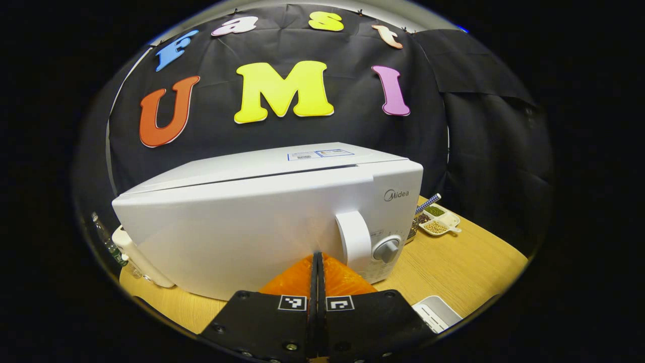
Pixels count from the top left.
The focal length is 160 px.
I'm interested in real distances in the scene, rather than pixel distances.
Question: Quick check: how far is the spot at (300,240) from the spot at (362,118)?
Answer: 58 cm

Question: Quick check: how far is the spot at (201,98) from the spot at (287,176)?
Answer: 57 cm

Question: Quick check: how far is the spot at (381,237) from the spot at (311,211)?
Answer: 9 cm

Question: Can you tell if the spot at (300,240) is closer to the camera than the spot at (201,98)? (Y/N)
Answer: Y

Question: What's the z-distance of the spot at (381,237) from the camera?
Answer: 16 cm

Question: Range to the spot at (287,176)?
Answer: 12 cm

